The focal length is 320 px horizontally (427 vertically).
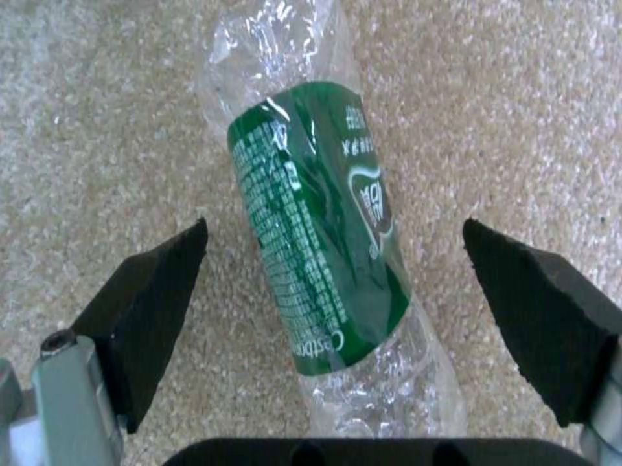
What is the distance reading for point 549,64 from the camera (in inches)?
7.18

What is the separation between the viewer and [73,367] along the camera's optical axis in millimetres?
64

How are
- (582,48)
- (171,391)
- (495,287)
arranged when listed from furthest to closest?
(582,48)
(171,391)
(495,287)

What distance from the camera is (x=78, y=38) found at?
170 millimetres

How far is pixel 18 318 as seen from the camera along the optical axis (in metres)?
0.145

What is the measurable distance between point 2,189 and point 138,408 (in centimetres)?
14.4

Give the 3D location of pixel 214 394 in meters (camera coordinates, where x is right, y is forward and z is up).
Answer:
(-0.045, 0.145, -0.056)

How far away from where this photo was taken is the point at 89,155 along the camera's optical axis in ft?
0.524

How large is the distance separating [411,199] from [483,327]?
0.196ft

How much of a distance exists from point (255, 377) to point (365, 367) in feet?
0.189

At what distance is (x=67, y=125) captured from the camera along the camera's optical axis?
16.2cm

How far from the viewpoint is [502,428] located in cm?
14.9

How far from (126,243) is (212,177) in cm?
4.8

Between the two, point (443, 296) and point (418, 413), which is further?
point (443, 296)

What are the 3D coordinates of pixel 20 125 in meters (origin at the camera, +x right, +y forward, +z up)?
(-0.150, 0.161, 0.041)

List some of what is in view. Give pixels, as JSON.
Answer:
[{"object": "green-labelled bottle", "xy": [311, 272]}]

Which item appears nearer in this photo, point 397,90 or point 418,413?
point 418,413

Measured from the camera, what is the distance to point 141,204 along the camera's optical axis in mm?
157
